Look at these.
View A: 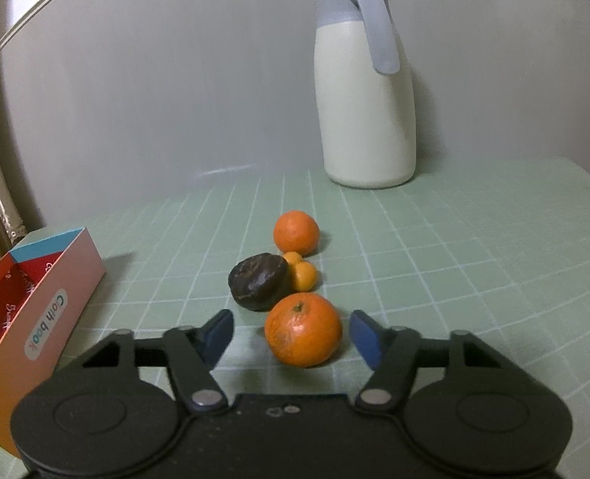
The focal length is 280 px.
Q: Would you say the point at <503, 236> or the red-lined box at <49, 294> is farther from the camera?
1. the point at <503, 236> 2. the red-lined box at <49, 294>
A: 1. the point at <503, 236>
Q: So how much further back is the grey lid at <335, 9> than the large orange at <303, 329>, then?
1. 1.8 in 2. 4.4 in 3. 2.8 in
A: 2. 4.4 in
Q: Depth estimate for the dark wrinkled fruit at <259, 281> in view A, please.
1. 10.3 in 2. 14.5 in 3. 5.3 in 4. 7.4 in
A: 4. 7.4 in
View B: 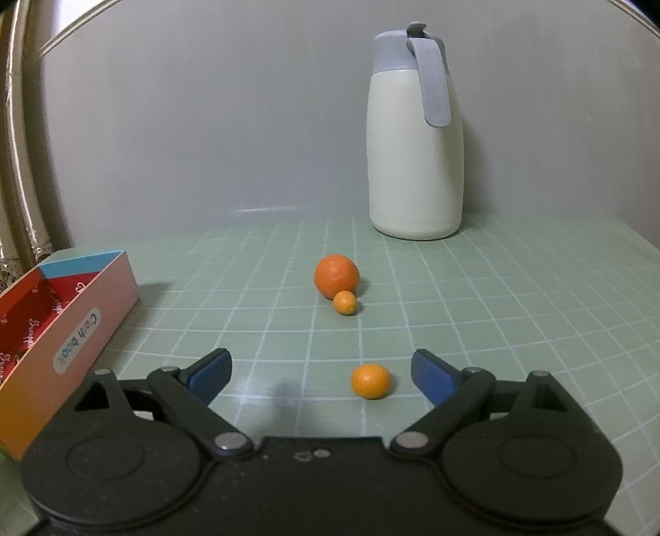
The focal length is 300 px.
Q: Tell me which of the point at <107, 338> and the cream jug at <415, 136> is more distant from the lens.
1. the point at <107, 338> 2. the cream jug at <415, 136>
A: 2. the cream jug at <415, 136>
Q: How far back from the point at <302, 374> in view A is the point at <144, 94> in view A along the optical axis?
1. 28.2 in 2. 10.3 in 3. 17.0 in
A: 2. 10.3 in
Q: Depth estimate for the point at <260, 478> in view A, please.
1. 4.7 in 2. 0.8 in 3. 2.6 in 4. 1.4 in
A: 4. 1.4 in
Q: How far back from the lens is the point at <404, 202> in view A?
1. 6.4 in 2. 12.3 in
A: 2. 12.3 in
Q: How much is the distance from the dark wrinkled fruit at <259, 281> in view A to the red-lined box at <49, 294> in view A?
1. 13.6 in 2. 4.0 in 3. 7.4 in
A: 3. 7.4 in
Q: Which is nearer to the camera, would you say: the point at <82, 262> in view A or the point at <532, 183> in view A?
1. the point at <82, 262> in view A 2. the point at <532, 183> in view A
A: 1. the point at <82, 262> in view A
